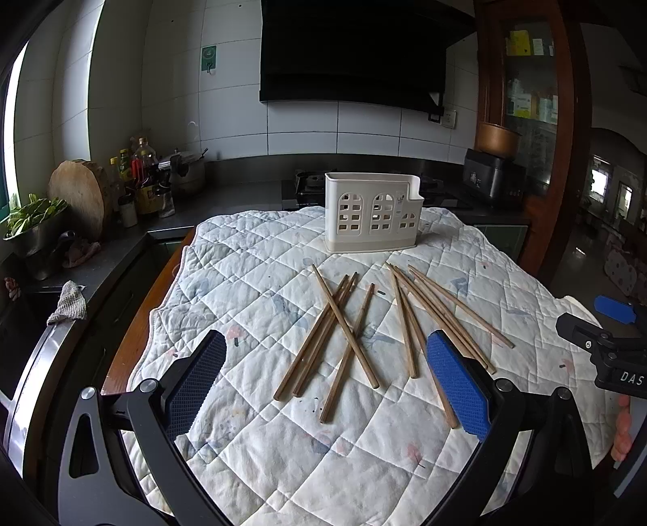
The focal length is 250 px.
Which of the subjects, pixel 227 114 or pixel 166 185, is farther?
pixel 227 114

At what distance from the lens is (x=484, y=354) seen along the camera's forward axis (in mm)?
260

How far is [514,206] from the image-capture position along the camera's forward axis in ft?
2.977

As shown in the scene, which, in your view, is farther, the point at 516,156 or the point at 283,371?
the point at 516,156

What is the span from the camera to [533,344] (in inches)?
10.47

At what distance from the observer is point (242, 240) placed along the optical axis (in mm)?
523

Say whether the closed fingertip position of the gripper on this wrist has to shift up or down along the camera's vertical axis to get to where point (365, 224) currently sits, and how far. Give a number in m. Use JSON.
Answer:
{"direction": "up", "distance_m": 0.104}

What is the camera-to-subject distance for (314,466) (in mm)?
161

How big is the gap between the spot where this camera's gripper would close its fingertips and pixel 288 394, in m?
0.145

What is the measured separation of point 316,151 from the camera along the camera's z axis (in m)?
1.120

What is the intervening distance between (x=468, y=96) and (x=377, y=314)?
1.457m

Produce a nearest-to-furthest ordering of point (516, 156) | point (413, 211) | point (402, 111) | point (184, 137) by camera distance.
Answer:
point (413, 211) → point (516, 156) → point (184, 137) → point (402, 111)

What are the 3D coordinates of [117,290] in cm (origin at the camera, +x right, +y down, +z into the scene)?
(-52.6, 7.2, 46.2)

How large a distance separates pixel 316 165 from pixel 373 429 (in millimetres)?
1129

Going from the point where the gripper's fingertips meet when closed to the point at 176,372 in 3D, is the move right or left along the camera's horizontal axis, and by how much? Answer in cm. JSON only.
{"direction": "left", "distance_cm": 5.3}

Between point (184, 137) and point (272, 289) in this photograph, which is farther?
point (184, 137)

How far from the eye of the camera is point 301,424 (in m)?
0.199

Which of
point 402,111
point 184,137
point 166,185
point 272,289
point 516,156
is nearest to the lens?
point 272,289

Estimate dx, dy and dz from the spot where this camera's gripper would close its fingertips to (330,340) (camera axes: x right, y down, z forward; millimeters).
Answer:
(5, 61, 163)

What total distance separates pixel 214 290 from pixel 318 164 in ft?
3.040

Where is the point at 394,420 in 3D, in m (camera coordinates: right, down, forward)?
(0.067, 0.154, 0.200)

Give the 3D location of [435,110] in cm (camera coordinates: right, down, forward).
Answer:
(55.9, -77.2, 101.4)

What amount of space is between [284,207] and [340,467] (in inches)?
28.19

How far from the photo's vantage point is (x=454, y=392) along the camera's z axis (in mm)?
78

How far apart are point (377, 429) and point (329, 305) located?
0.600 feet

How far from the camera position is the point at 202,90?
849mm

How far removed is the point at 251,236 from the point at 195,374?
485mm
